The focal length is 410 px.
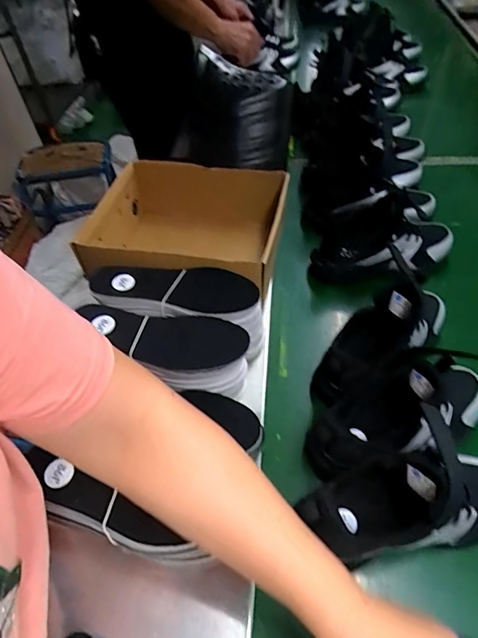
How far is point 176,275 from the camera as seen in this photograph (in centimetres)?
51.9

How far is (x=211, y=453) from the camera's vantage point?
0.28 metres

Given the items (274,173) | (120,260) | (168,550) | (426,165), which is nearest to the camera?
(168,550)

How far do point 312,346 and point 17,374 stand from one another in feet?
1.34

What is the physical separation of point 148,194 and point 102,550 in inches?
21.50

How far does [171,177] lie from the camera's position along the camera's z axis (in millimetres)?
683

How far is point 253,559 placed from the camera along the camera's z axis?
26.5 cm

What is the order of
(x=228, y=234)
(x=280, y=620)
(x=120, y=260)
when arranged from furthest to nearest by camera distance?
(x=228, y=234) → (x=120, y=260) → (x=280, y=620)

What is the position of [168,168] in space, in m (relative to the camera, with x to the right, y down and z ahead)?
(-0.117, -0.248, 0.676)

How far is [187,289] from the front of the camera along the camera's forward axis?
49.8 cm

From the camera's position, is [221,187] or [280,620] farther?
[221,187]

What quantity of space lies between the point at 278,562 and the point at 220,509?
0.157ft

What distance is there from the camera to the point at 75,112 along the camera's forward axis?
2377mm

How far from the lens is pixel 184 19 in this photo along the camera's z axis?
91.4 centimetres

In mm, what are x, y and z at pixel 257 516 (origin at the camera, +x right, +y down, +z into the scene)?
(12, 129, 268)

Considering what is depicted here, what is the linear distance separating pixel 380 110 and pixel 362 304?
46.4 cm

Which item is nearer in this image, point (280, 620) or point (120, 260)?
point (280, 620)

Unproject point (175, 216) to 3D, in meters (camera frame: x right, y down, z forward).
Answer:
(-0.112, -0.181, 0.724)

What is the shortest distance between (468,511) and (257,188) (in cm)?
48.7

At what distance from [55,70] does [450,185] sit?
2.44 metres

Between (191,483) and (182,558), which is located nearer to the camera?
(191,483)

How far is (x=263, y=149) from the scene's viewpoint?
2.121 feet

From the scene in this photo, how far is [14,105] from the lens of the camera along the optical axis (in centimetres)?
147.3
